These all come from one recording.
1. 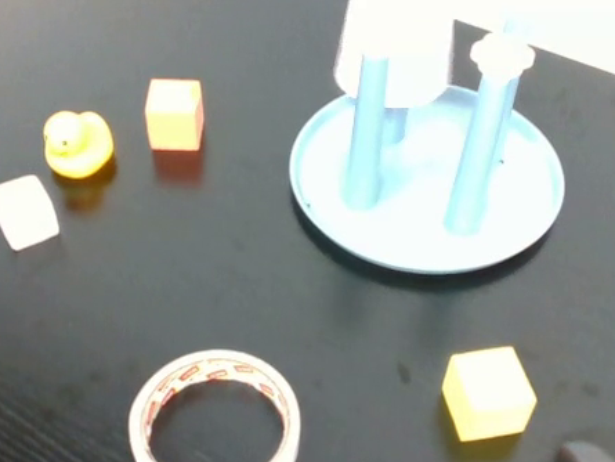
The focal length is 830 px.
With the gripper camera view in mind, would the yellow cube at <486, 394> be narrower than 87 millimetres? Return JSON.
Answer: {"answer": true}
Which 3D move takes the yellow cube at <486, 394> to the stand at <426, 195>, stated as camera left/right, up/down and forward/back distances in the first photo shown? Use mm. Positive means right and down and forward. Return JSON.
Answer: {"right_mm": -6, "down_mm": -116, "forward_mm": 137}
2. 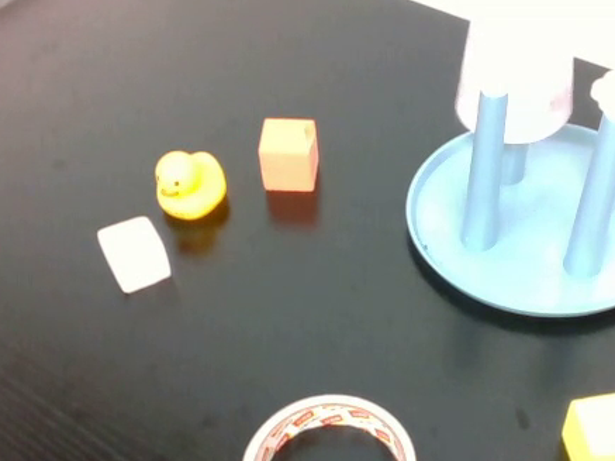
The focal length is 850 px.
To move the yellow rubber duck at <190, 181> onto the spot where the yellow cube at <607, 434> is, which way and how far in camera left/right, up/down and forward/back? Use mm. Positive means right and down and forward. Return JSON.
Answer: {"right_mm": 250, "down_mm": 156, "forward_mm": -160}
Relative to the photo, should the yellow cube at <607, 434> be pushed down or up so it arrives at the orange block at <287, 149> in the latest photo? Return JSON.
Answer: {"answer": "up"}
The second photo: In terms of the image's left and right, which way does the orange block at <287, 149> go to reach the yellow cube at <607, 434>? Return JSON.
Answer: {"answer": "right"}
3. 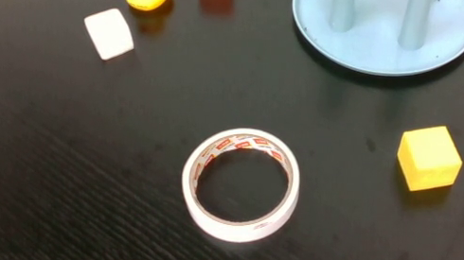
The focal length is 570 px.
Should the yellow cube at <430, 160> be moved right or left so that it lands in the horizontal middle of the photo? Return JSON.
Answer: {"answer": "left"}
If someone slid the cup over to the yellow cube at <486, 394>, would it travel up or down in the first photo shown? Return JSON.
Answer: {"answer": "down"}
